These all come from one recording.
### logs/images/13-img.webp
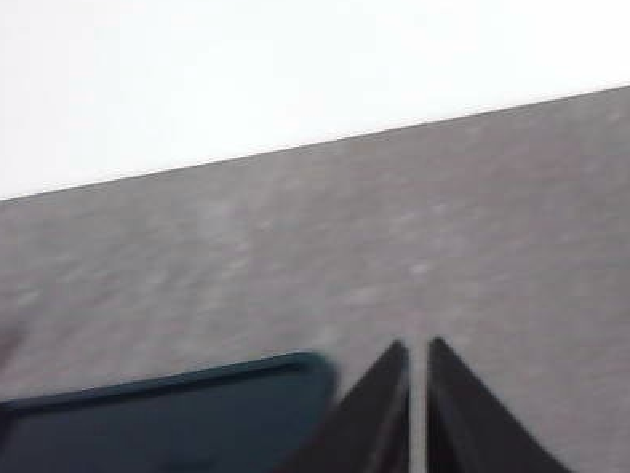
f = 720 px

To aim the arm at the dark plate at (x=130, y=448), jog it 16.0 centimetres to the left and 21.0 centimetres down.
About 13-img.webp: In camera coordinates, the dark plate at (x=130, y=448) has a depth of 40.7 centimetres.
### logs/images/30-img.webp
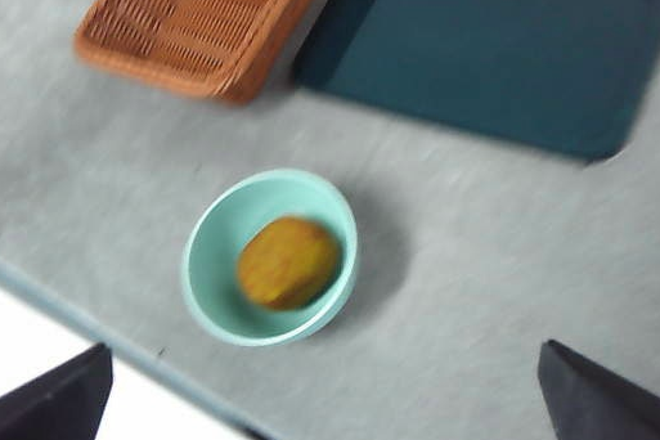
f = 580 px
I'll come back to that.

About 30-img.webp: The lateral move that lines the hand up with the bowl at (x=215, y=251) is 8.1 centimetres to the left.
